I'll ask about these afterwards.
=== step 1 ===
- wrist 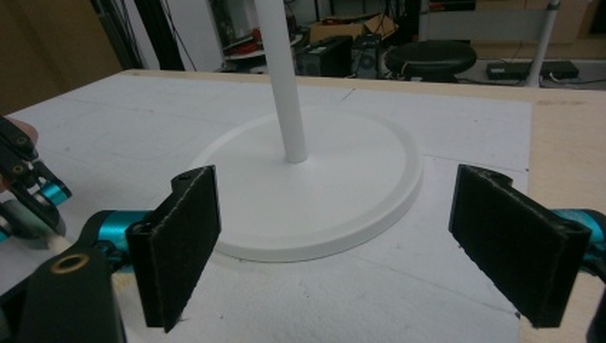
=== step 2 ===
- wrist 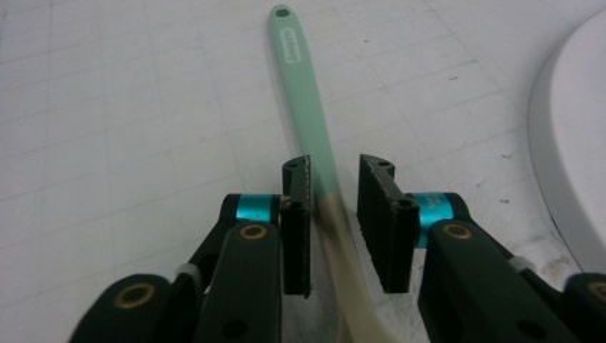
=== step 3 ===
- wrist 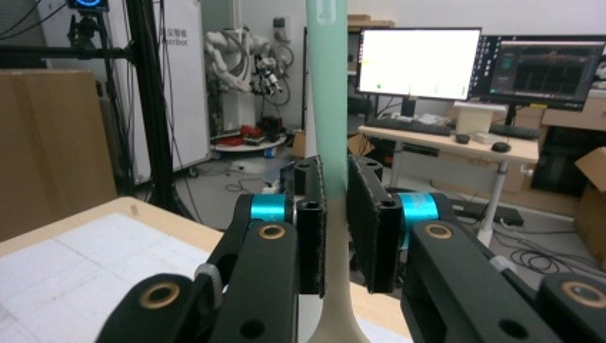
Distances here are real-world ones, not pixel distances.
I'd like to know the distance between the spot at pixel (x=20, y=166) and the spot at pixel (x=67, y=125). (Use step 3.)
31.2 cm
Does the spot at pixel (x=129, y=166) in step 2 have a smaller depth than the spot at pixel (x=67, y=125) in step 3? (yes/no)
yes
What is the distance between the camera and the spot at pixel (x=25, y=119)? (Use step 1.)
53.6 cm
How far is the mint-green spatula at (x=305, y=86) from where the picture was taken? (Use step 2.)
13.1 cm
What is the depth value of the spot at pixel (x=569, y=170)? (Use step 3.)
204.1 cm
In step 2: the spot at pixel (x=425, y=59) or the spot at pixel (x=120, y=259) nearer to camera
the spot at pixel (x=120, y=259)
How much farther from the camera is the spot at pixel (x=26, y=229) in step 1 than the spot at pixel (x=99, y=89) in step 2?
4.7 cm
